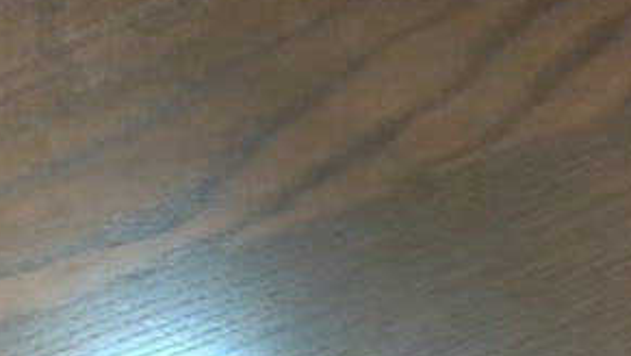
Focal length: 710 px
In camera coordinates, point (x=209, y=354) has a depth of 26.1 centimetres.
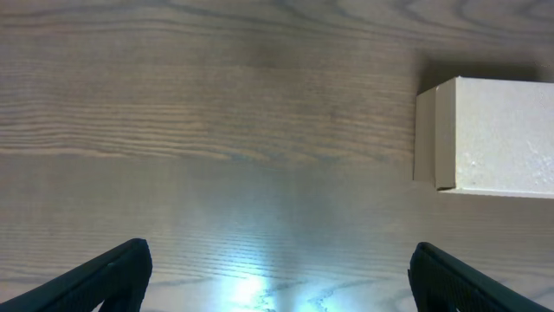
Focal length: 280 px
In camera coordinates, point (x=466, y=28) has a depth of 44.9 centimetres.
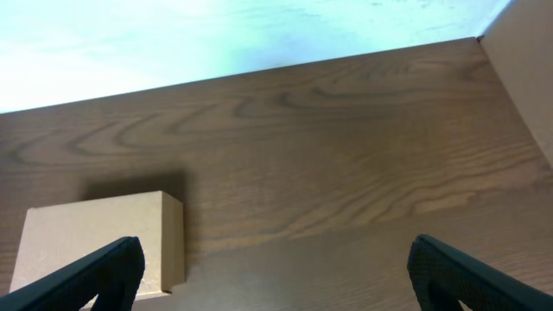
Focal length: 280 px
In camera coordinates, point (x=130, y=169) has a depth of 53.0 centimetres.
